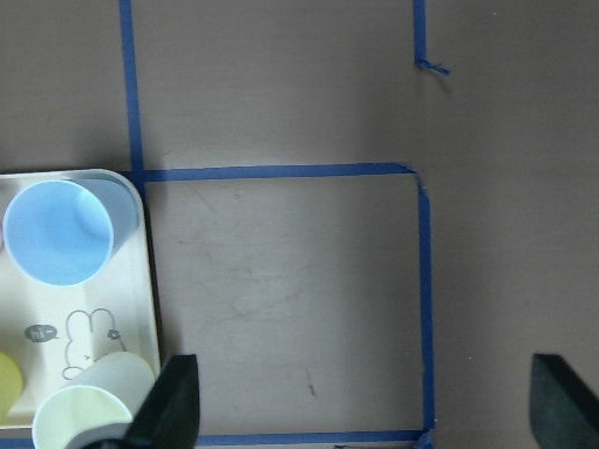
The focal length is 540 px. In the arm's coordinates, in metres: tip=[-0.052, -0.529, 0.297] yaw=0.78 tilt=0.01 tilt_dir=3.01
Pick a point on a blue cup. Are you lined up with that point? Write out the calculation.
Blue cup: pixel (62, 231)
Spot straight below the gripper: (345, 204)
Error right in the image ≈ -0.230 m
Error up in the image ≈ -0.016 m
Image right, in the arm's axes = (cos(yaw), sin(yaw)) = (cos(0.78), sin(0.78)) = (0.711, 0.703)
Image up, in the arm's axes = (-sin(yaw), cos(yaw)) = (-0.703, 0.711)
Move = error right × image right + error up × image up = -0.230 × (0.711, 0.703) + (-0.016) × (-0.703, 0.711) = (-0.152, -0.173) m
New position = tip + move = (-0.052, -0.529) + (-0.152, -0.173) = (-0.204, -0.702) m
Length of the move = √((-0.152)² + (-0.173)²) = 0.230 m
Lined up (within 0.02 m)? 0.230 ≥ 0.02, so no
